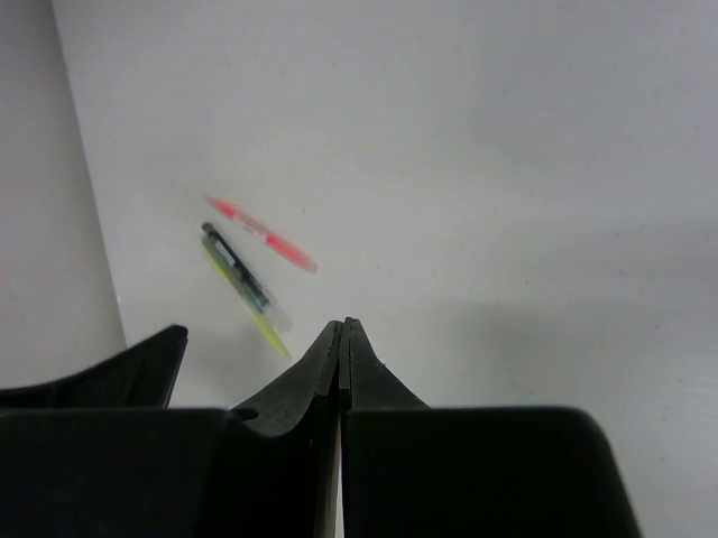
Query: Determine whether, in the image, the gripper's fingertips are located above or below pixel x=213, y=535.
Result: Above.
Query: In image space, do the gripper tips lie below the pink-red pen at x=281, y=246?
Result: Yes.
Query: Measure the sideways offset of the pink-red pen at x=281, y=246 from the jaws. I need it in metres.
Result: 0.060 m left.
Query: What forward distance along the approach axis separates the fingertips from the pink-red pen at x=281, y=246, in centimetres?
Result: Roughly 17.0 cm.
